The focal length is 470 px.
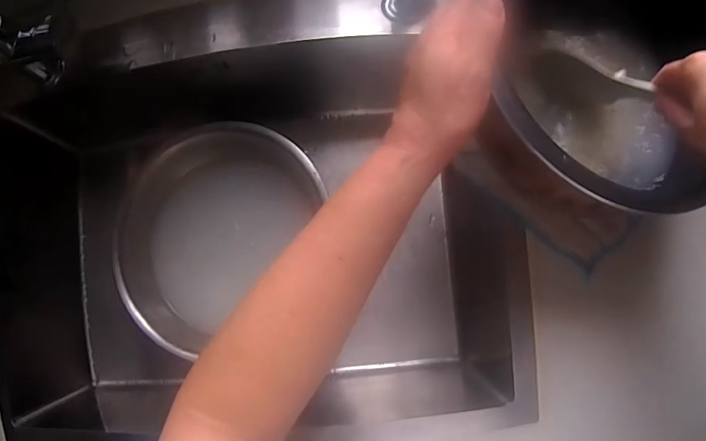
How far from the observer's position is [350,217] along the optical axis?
266mm

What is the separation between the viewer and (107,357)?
586 millimetres

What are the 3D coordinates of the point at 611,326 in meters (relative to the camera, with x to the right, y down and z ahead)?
(0.240, 0.096, 0.387)

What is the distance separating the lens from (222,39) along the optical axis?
73.3 cm

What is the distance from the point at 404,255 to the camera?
59.7 cm

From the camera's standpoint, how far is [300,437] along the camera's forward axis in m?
0.383

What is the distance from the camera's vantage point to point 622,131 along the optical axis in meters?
0.366

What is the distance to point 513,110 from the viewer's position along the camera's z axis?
0.262m

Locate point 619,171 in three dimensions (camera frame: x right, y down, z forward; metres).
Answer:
(0.231, -0.049, 0.368)

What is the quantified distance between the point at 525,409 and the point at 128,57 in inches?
32.20

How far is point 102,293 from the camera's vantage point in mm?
598

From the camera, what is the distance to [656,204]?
9.85 inches

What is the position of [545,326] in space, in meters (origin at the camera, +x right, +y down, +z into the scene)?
(0.175, 0.095, 0.398)
